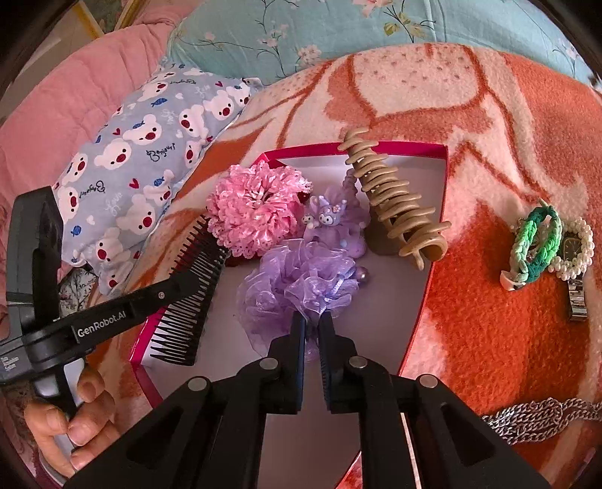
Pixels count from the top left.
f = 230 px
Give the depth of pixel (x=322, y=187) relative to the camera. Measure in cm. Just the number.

22

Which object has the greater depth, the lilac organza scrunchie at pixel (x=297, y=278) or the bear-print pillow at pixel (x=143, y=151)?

bear-print pillow

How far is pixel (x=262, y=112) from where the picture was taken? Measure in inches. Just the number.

15

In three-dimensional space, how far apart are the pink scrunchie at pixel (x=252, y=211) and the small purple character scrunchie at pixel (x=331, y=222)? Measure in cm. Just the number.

7

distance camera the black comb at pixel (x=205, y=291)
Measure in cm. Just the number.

19

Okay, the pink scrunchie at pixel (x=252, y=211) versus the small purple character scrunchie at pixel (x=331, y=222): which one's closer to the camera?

small purple character scrunchie

